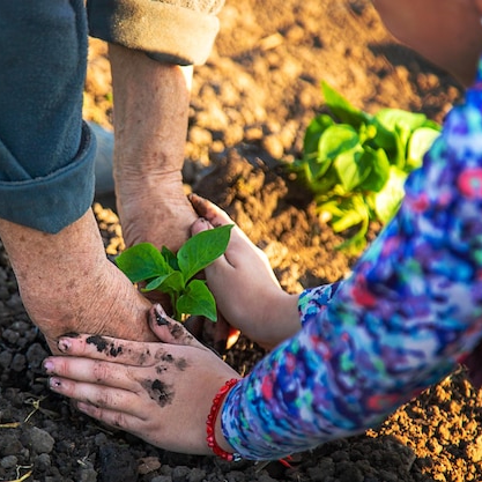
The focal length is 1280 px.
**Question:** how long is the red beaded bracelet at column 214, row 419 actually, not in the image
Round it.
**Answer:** 5cm.

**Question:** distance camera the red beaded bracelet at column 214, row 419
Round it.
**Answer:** 90cm.

